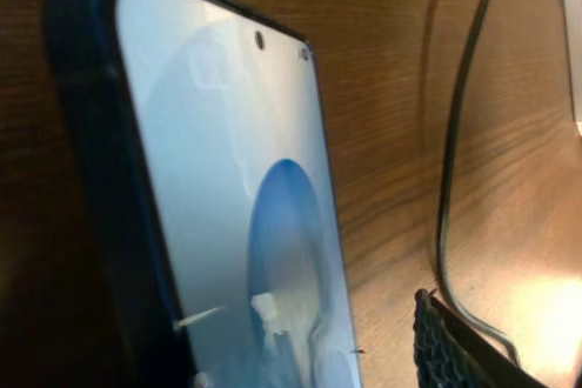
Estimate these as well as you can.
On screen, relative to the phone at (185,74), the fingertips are lower.
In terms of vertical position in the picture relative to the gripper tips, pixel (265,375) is further down.
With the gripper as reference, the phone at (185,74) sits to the left.
